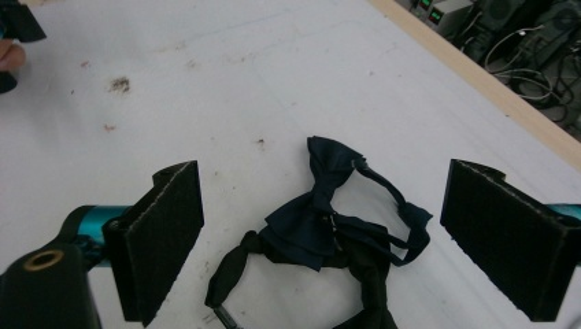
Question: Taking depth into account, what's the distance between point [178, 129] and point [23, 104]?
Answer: 14.8 centimetres

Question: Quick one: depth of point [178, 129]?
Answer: 27.3 centimetres

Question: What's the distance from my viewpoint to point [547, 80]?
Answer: 135.4 centimetres

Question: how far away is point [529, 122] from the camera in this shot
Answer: 33.1 centimetres

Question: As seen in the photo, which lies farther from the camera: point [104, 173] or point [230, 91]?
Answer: Point [230, 91]

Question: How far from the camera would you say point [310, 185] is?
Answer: 25.1 centimetres

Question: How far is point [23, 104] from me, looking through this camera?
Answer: 27.5 centimetres

